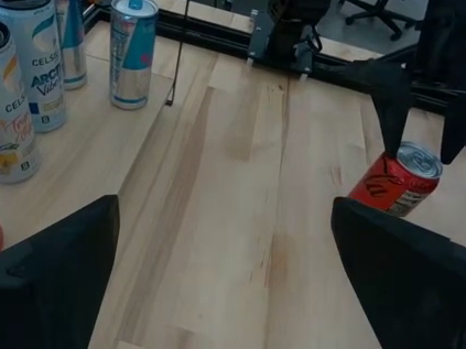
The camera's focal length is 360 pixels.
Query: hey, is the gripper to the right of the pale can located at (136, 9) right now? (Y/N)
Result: Y
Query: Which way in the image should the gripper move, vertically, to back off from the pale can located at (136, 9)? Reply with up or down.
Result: down
